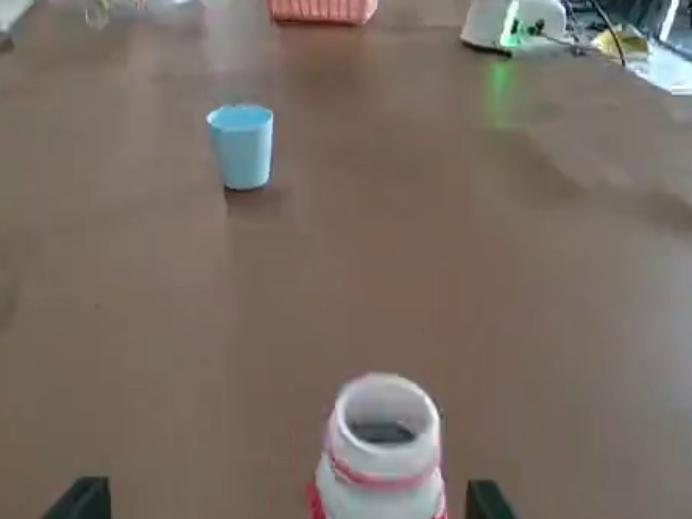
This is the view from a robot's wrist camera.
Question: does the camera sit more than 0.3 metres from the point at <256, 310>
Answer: yes

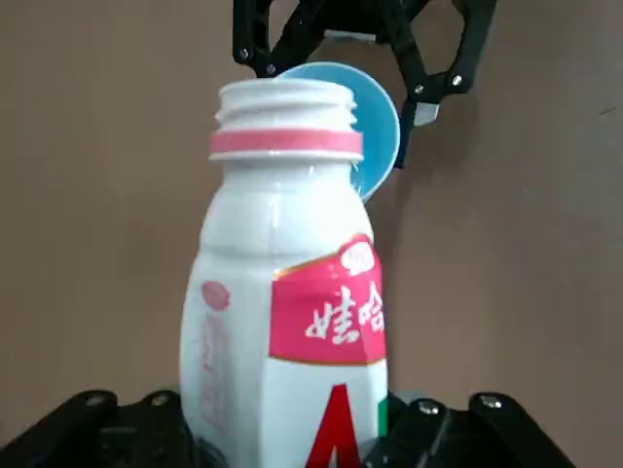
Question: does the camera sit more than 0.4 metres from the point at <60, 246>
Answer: no

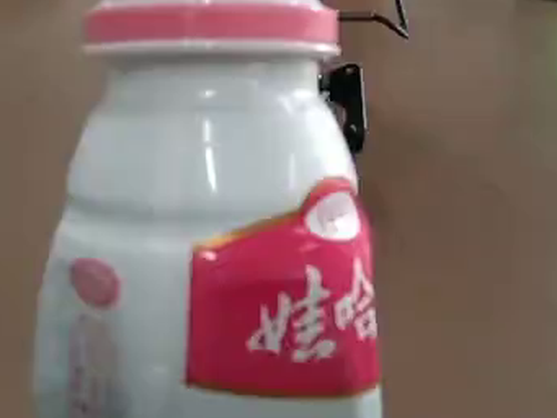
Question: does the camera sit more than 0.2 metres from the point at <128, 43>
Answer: no

